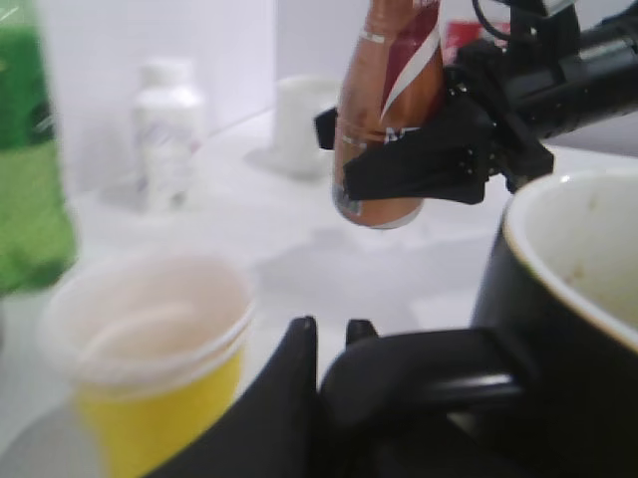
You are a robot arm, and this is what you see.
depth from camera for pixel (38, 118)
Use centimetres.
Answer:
28.6 cm
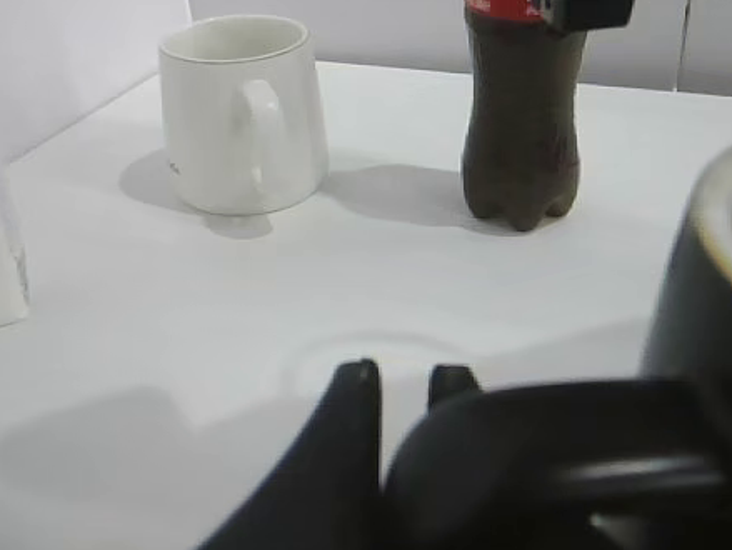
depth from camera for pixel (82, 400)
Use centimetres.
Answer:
33.1 cm
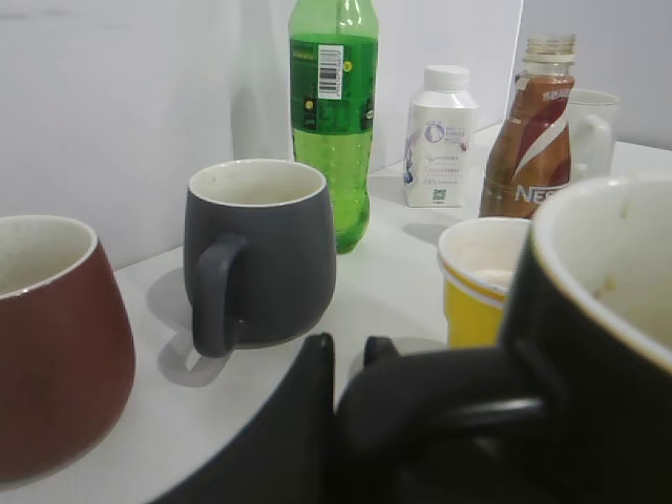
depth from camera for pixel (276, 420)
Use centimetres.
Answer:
7.8 cm
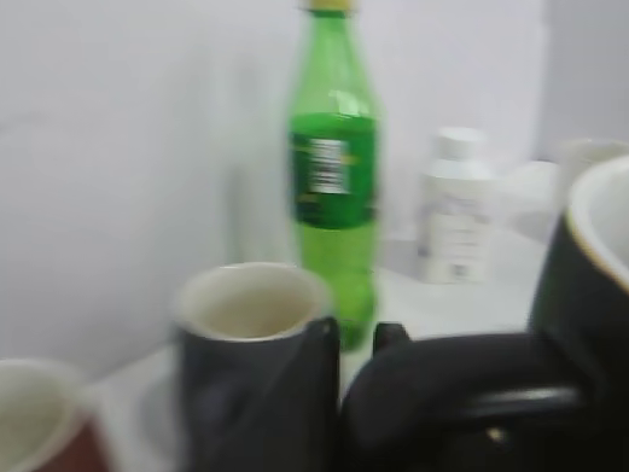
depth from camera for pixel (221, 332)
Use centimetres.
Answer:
33.6 cm
